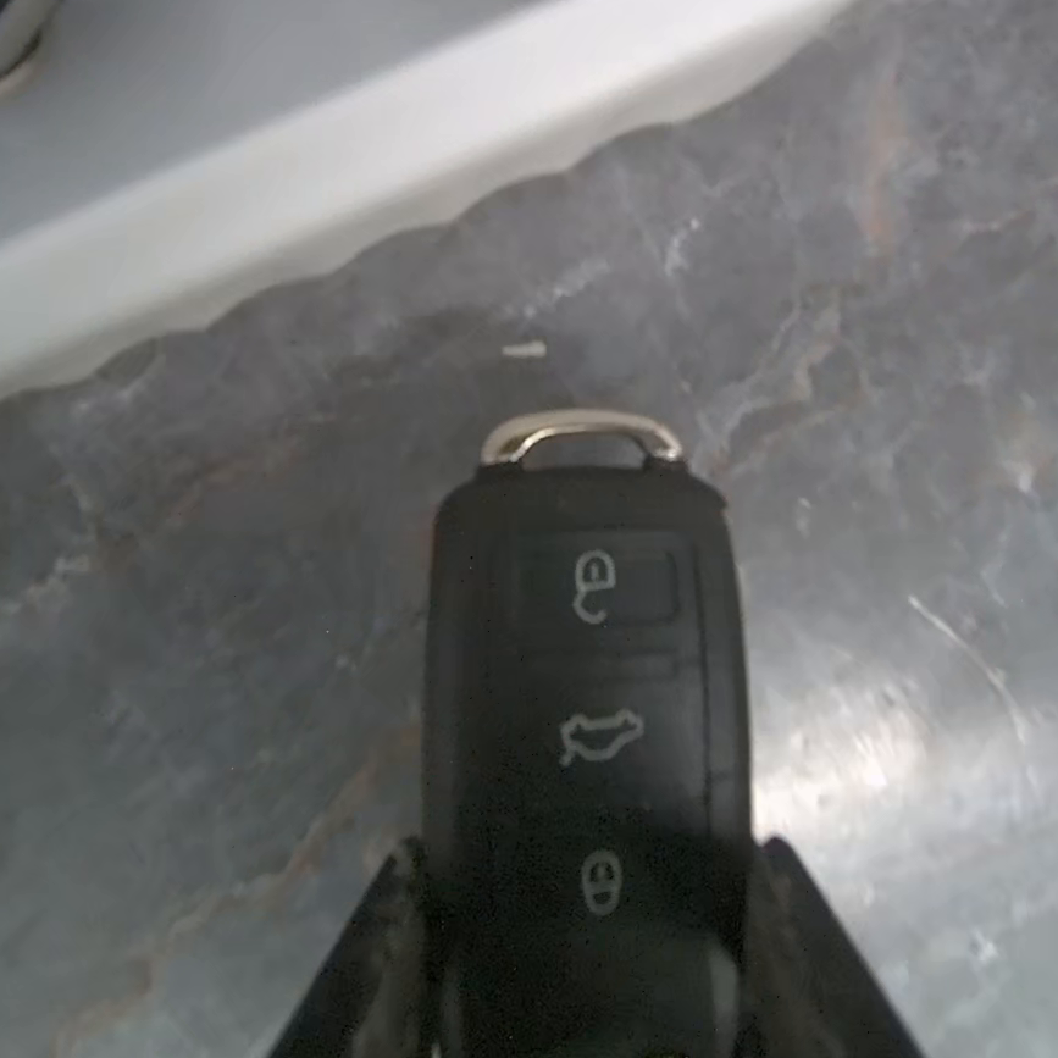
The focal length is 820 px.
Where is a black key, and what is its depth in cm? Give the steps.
Location: (583, 630)
Edges: (426, 773), (748, 773)
Size in the image = 748 − 426 = 322 px
Actual size ≈ 3.4 cm
Distance from the camera = focal length × actual size ÷ size in the image = 820 × 3.4 ÷ 322 = 8.7 cm
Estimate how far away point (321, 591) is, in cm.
11.0
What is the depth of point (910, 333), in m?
0.116
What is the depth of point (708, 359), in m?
0.113
